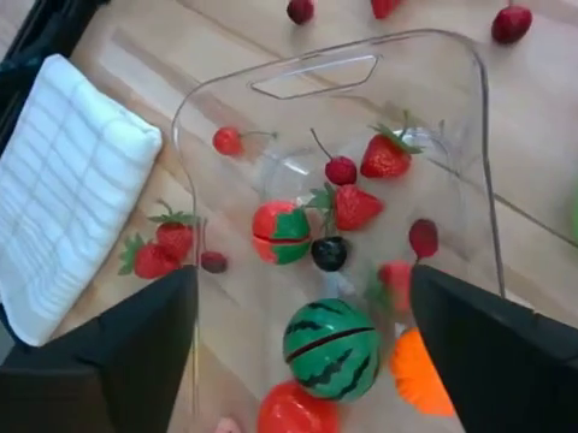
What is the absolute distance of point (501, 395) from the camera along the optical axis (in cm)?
7.4

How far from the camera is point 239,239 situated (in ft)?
1.073

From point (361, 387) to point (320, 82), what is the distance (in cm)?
22.7

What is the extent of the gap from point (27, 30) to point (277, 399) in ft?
1.603

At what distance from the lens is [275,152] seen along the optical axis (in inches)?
12.80

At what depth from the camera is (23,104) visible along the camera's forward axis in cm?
42.5

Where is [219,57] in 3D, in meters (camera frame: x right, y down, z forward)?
(-0.064, -0.148, 0.359)

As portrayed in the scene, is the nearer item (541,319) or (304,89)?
(541,319)

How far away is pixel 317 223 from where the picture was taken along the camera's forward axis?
0.303 m

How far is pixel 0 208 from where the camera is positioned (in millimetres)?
409

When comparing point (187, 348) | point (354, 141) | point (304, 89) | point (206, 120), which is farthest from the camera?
point (206, 120)

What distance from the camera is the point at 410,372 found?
23.1 cm

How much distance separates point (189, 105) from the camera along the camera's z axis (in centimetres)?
36.5

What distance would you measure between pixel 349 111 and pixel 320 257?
4.65 inches

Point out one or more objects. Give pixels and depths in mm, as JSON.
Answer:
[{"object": "striped melon ball", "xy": [329, 344], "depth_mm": 230}]

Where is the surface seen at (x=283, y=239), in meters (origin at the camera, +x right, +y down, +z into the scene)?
(-0.004, 0.016, 0.268)

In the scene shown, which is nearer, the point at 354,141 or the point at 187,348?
the point at 187,348

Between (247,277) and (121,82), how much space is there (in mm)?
252
